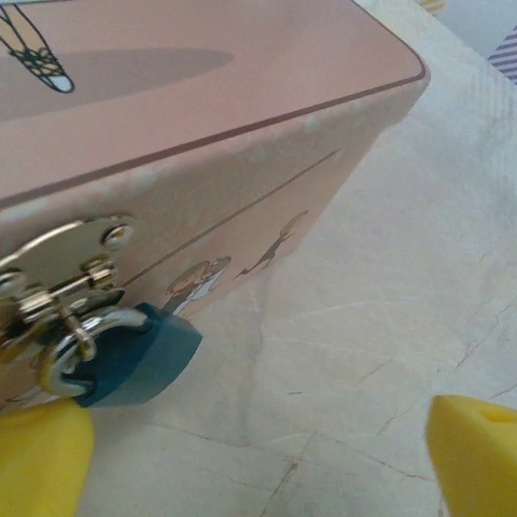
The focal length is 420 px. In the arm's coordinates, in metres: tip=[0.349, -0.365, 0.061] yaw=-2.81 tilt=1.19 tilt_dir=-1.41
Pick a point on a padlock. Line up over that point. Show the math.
Padlock: at (138, 361)
Where the gripper would land: (207, 465)
Offset right in the image ~ -0.028 m
Offset up in the image ~ 0.008 m
Image right, in the arm's axes = (cos(yaw), sin(yaw)) = (cos(-2.81), sin(-2.81)) = (-0.946, -0.326)
Image up, in the arm's axes = (-sin(yaw), cos(yaw)) = (0.326, -0.946)
Move = offset right * image right + offset up * image up = -0.028 * (-0.946, -0.326) + 0.008 * (0.326, -0.946) = (0.029, 0.002) m
New position = tip + move = (0.349, -0.365) + (0.029, 0.002) = (0.378, -0.363) m
Length of the move = sqrt(0.029**2 + 0.002**2) = 0.029 m
Lined up already (within 0.02 m)? 0.029 >= 0.02, so no
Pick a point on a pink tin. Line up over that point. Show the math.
Pink tin: at (186, 119)
Where the gripper would land: (207, 465)
Offset right in the image ~ -0.032 m
Offset up in the image ~ 0.029 m
Image right, in the arm's axes = (cos(yaw), sin(yaw)) = (cos(-2.81), sin(-2.81)) = (-0.946, -0.326)
Image up, in the arm's axes = (-sin(yaw), cos(yaw)) = (0.326, -0.946)
Move = offset right * image right + offset up * image up = -0.032 * (-0.946, -0.326) + 0.029 * (0.326, -0.946) = (0.040, -0.017) m
New position = tip + move = (0.349, -0.365) + (0.040, -0.017) = (0.389, -0.382) m
Length of the move = sqrt(0.040**2 + (-0.017)**2) = 0.043 m
Lined up already (within 0.02 m)? 0.043 >= 0.02, so no
